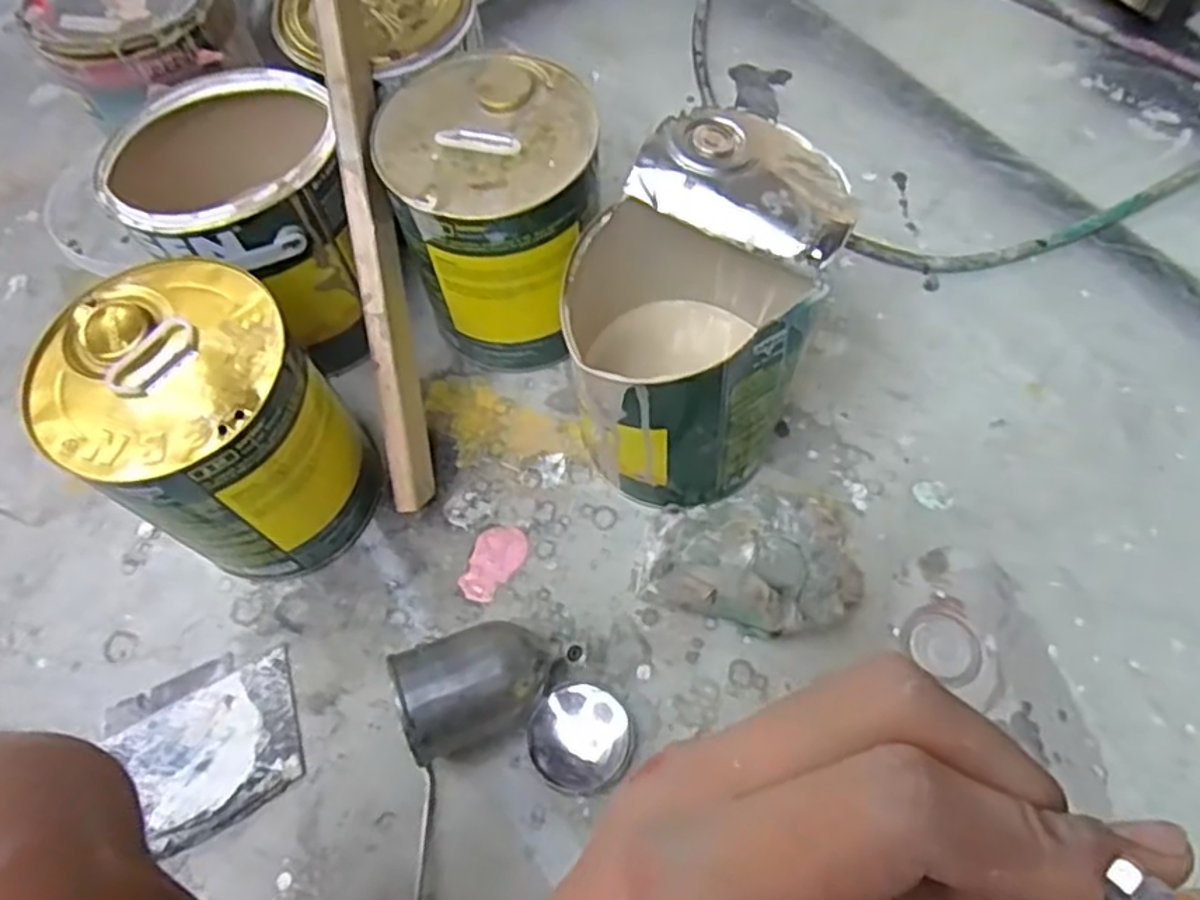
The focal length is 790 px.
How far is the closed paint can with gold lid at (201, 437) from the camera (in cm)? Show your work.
Edge pixels: (54, 317), (372, 516)
True span ~ 27.8 cm
Span in the image = sqrt((372 - 54)**2 + (516 - 317)**2) = 375 px
Distance from the camera = focal length * true span / span in the image = 790 * 27.8 / 375 = 58.6 cm
